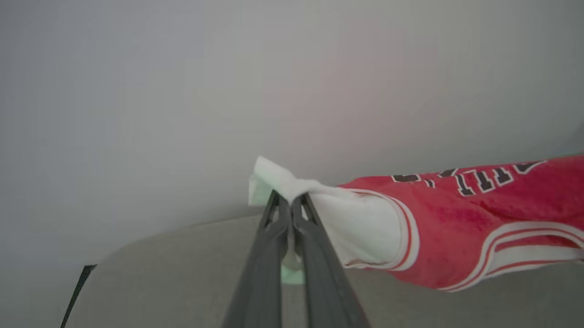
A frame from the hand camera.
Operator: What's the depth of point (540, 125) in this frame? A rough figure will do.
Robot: About 15 in.
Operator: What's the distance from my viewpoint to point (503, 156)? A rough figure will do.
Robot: About 17 in.
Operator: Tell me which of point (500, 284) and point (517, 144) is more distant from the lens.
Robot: Point (517, 144).
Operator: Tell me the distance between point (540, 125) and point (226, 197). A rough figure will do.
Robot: About 24 in.
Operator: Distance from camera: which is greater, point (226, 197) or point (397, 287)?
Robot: Point (226, 197).
